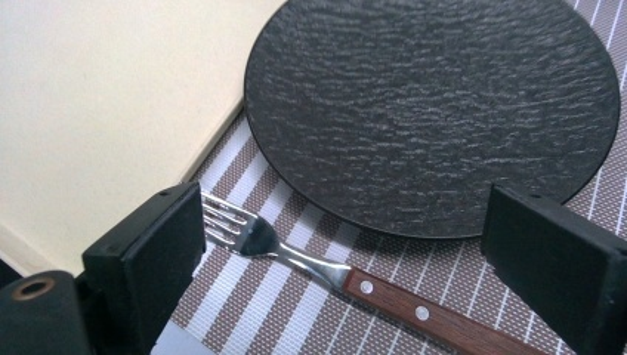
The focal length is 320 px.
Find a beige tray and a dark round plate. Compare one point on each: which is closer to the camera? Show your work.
Beige tray: pixel (123, 70), depth ~ 24.8 cm
Dark round plate: pixel (428, 99), depth ~ 19.6 cm
Comparison: 19.6 < 24.8
Closer: dark round plate
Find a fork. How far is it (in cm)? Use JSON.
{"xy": [238, 230], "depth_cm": 18.3}
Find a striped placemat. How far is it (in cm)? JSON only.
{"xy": [255, 309], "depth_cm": 16.6}
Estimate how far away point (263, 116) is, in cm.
19.1
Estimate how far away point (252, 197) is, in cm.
19.2
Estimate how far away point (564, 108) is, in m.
0.177
